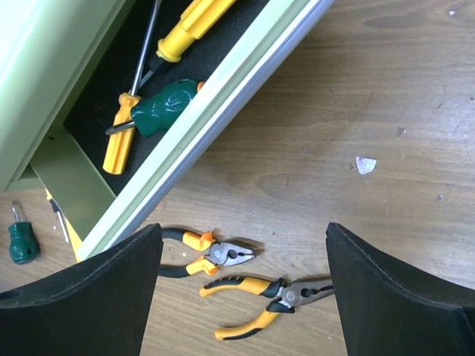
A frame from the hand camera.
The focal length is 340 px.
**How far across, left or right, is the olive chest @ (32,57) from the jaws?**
Left 0.118 m

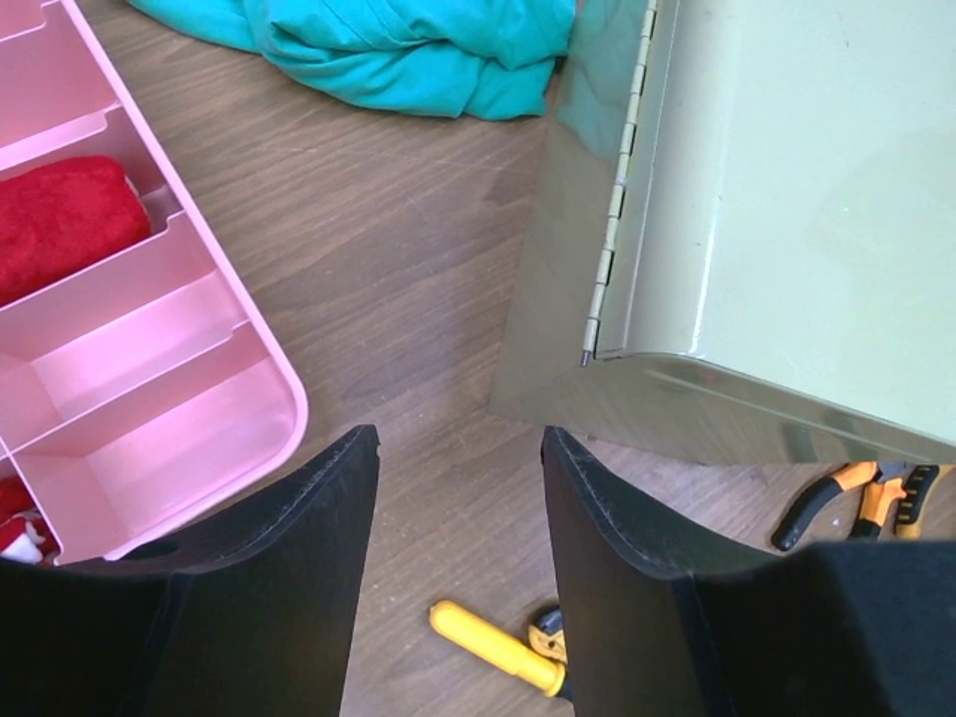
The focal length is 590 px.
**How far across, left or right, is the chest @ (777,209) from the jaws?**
Right 0.099 m

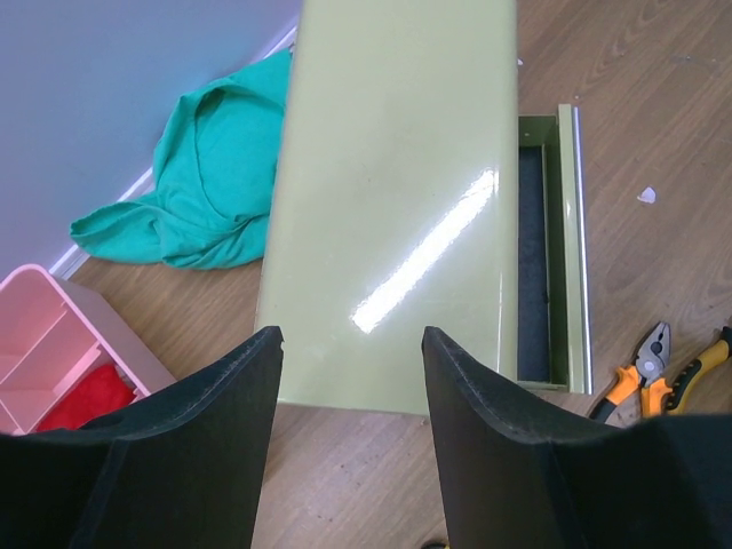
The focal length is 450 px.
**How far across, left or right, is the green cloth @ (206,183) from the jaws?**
Left 0.161 m

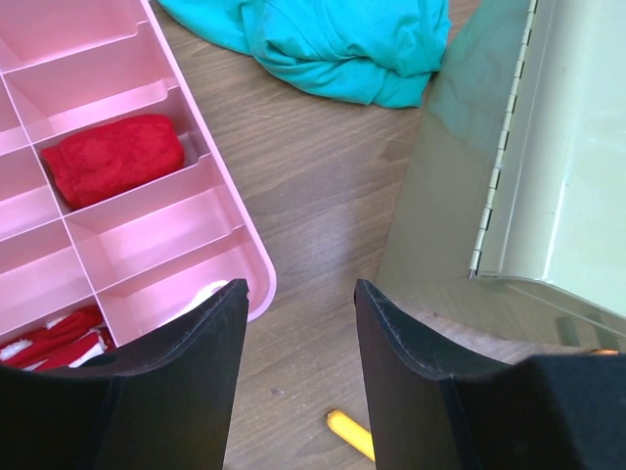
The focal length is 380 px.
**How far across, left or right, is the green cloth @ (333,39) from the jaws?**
Right 0.023 m

